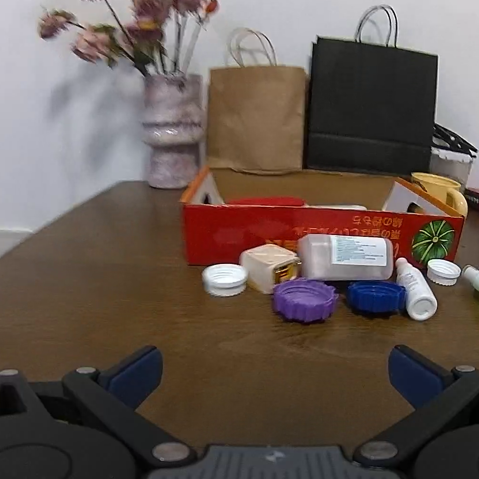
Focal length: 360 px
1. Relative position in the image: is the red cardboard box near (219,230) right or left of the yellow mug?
left
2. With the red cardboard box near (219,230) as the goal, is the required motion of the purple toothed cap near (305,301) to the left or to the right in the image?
left
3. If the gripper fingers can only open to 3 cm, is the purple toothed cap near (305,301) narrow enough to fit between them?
No.
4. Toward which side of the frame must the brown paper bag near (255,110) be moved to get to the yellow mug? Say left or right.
right
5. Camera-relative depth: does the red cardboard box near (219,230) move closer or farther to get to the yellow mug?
farther
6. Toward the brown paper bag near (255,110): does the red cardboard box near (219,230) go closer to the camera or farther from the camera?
farther
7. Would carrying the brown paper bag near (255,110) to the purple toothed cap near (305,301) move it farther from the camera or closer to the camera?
closer
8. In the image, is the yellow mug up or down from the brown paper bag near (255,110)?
down
